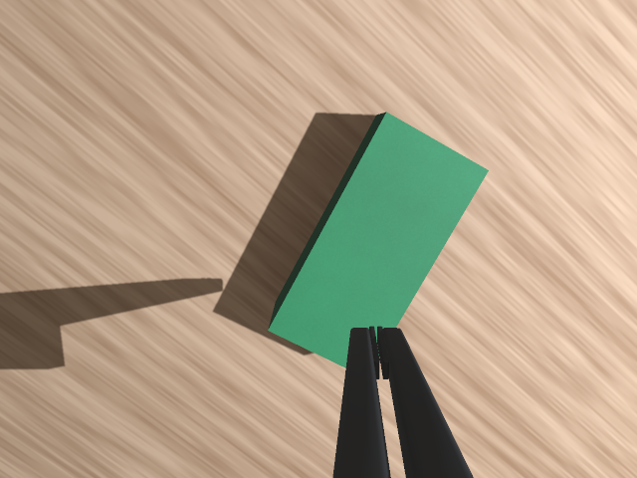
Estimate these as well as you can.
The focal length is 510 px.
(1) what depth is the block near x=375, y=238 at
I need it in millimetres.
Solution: 198
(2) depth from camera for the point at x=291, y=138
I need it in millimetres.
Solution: 226
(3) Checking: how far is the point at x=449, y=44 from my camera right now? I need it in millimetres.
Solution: 217
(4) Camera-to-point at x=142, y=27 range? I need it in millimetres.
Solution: 217
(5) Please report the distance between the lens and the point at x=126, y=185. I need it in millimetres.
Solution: 230
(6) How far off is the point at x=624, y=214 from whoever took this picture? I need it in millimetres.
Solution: 232
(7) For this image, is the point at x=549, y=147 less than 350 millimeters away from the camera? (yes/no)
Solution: Yes
